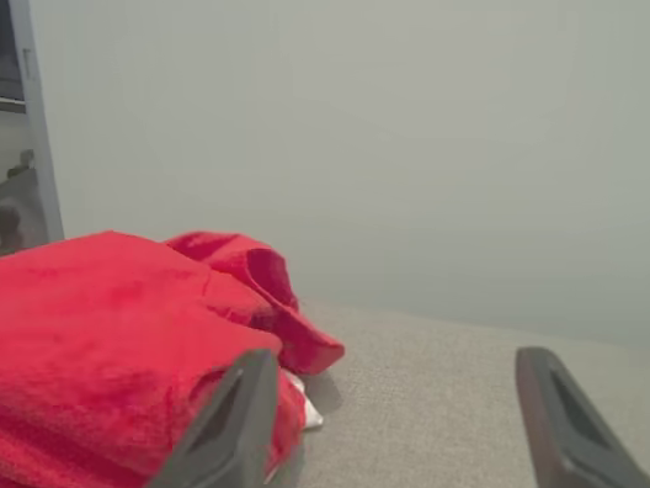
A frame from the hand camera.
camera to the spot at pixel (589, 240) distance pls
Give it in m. 0.690m
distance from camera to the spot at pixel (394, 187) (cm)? 73.8cm
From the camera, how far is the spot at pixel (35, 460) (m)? 0.195m
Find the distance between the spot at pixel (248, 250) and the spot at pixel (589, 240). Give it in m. 0.527m
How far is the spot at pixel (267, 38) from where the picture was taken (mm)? 724mm
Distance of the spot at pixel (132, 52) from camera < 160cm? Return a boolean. true
